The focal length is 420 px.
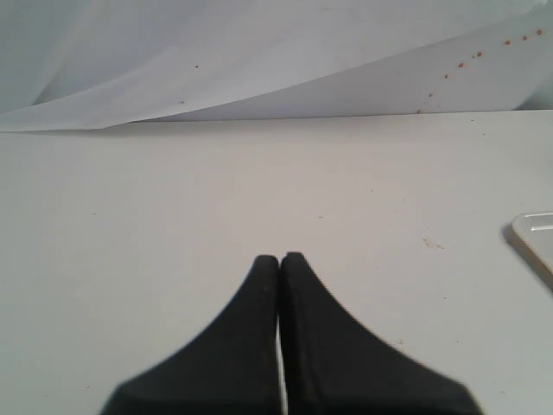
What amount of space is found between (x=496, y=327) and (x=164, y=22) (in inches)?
18.06

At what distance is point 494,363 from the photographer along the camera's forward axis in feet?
0.929

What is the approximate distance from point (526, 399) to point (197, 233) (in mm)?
272

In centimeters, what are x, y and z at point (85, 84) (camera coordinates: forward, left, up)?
(54.0, 23.8, 13.1)

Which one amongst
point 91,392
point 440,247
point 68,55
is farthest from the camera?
point 68,55

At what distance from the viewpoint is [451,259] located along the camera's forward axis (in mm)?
372

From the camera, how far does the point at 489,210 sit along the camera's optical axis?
1.441ft

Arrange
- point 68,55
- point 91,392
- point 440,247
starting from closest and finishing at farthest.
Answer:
point 91,392 → point 440,247 → point 68,55

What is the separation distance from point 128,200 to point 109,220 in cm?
3.7

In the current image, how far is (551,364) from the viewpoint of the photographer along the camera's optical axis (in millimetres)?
283

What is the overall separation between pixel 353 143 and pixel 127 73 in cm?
30.4

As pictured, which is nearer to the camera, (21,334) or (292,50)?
(21,334)

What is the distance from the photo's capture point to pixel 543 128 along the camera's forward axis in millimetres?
613

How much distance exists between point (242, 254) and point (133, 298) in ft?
0.307

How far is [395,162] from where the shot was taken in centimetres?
52.6

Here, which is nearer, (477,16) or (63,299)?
(63,299)

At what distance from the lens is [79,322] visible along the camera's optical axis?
298mm

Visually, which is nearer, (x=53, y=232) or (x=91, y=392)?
(x=91, y=392)

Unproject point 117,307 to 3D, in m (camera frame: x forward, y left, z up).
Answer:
(0.311, 0.114, -0.086)

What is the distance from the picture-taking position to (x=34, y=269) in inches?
13.61

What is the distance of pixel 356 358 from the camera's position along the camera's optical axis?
0.069m

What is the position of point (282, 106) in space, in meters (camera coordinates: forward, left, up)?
(0.618, -0.011, 0.118)

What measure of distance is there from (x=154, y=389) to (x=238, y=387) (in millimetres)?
12
